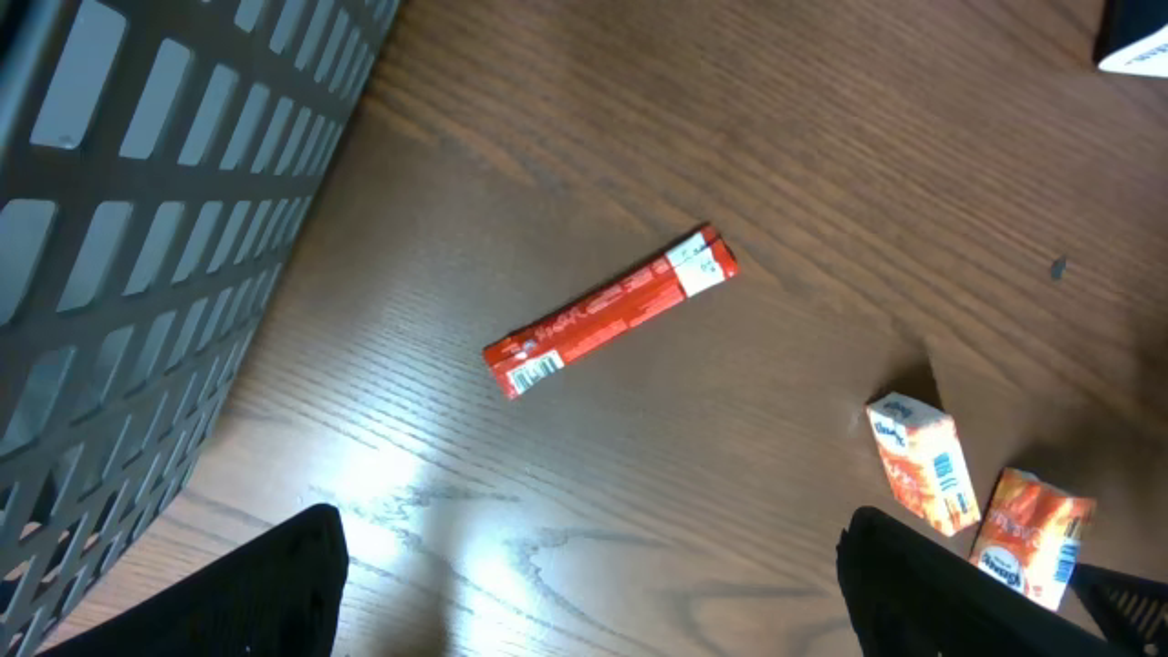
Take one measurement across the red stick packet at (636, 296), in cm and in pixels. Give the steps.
Physical size ≈ 15.6 cm
Edge pixels: (496, 375), (725, 248)
Apparent size = √((725 - 496)² + (375 - 248)²) = 262 px
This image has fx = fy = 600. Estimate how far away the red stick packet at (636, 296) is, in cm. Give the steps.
Distance = focal length × physical size / apparent size = 600 × 15.6 / 262 = 35.7 cm
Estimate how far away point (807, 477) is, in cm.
39.5
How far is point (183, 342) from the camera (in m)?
0.202
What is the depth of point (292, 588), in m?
0.082
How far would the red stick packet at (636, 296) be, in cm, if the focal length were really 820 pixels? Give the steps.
Distance = focal length × physical size / apparent size = 820 × 15.6 / 262 = 48.8 cm
